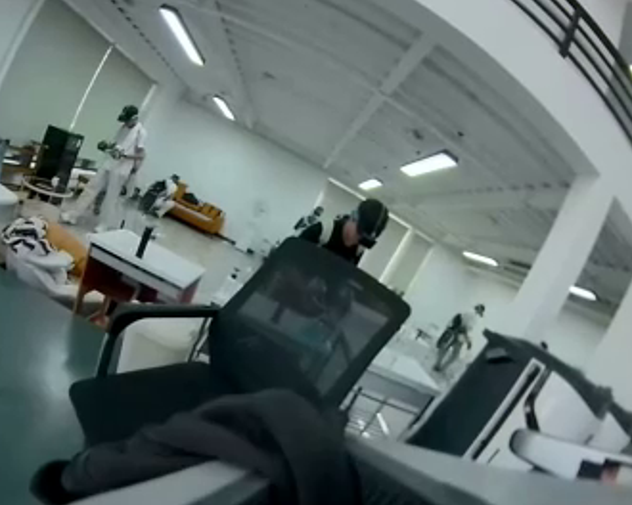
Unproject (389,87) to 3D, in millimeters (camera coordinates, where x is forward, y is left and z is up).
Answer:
(2403, -635, 1468)

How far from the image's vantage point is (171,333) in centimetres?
106.5

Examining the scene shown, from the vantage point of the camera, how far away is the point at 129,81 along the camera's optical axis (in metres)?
4.33

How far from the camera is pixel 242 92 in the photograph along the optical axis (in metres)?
4.47

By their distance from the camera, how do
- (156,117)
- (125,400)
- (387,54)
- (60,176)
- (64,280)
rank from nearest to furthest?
(125,400) < (64,280) < (387,54) < (60,176) < (156,117)

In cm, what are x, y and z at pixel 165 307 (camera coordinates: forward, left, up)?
(72.1, 40.8, -13.9)

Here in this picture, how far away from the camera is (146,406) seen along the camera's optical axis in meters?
0.60

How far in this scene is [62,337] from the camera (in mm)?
1132

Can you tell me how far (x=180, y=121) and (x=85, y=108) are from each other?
5.288 feet

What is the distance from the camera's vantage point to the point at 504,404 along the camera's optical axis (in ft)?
3.54

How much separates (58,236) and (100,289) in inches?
25.95

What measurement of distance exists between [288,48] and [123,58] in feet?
10.50

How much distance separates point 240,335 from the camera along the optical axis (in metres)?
0.83

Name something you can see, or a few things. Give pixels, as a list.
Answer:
- bag (299, 484)

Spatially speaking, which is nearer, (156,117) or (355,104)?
(355,104)

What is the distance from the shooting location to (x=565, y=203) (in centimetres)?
179.0

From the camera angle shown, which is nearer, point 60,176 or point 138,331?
point 138,331

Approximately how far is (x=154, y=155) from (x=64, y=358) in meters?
4.80
